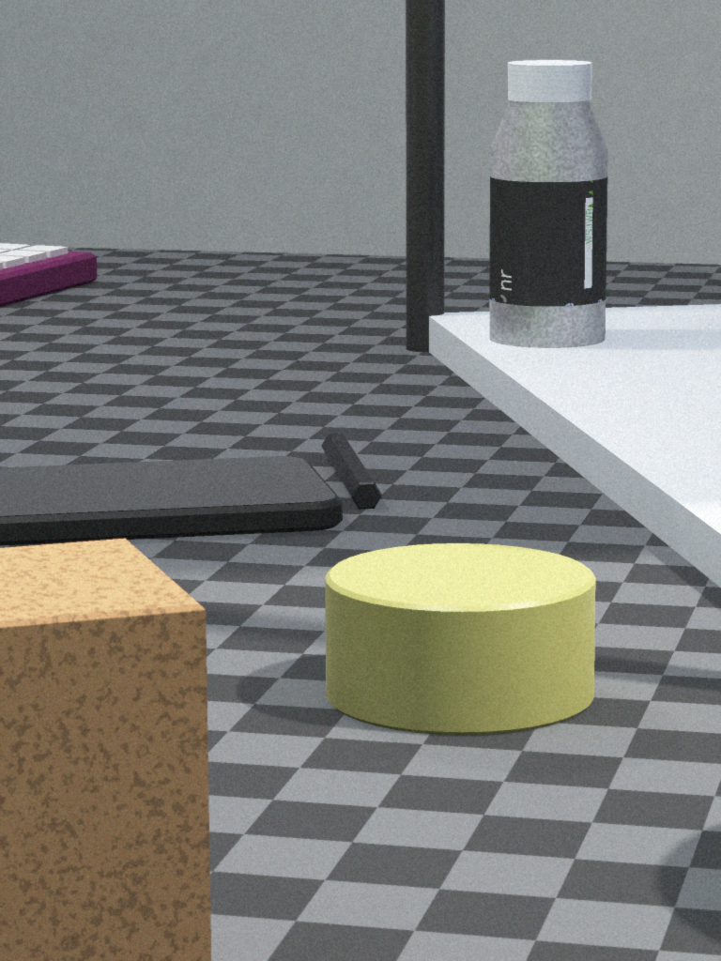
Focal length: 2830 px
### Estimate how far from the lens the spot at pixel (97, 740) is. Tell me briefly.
Approximately 420 mm.

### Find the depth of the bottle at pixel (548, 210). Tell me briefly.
I'd estimate 1004 mm.

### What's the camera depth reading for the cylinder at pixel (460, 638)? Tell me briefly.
The depth is 597 mm.

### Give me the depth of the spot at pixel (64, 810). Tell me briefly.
That's 420 mm.

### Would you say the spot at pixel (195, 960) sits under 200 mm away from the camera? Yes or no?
no

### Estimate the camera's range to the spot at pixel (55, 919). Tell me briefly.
The spot at pixel (55, 919) sits about 423 mm away.

